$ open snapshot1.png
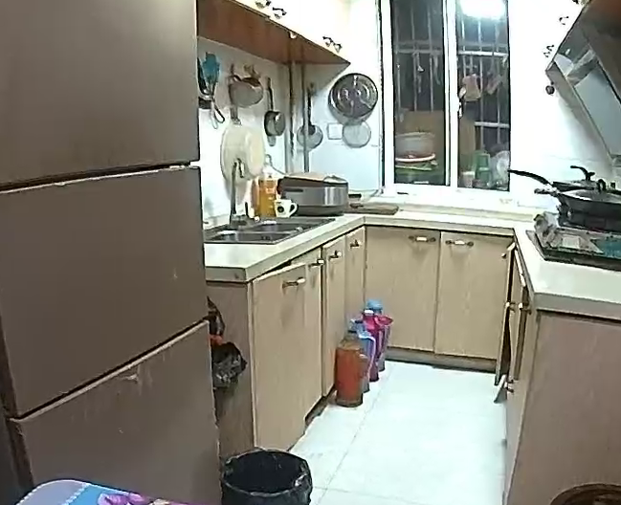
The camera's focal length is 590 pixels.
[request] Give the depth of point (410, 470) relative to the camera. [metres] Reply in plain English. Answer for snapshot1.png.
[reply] Somewhere near 2.02 m.
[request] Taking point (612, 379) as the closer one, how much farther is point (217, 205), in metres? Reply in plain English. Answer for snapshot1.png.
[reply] 1.23 m.
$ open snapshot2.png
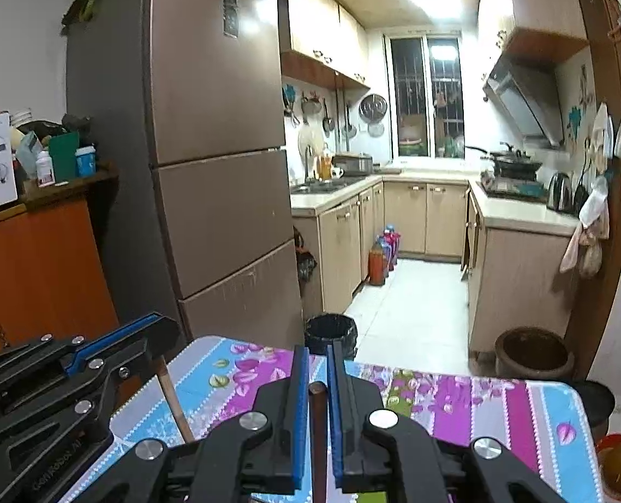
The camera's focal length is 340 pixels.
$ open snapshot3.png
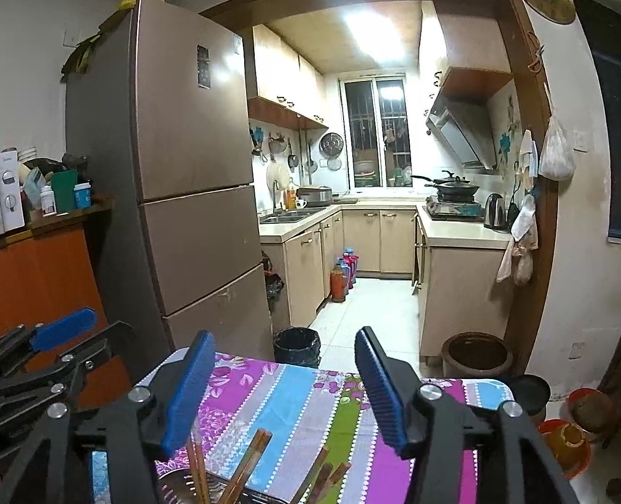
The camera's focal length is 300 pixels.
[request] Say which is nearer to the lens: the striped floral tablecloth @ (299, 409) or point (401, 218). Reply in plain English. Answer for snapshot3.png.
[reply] The striped floral tablecloth @ (299, 409), by the look of it.
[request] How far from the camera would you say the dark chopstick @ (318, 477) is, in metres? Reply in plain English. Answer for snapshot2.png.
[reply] Somewhere near 0.11 m.
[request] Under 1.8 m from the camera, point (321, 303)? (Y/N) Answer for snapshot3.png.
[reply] N.
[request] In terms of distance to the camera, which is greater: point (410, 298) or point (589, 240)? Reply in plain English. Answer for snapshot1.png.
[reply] Point (410, 298) is the more distant one.
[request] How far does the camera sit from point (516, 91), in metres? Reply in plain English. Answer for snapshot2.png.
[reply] Approximately 1.67 m.
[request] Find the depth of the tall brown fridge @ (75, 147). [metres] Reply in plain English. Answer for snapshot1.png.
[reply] That's 0.88 m.
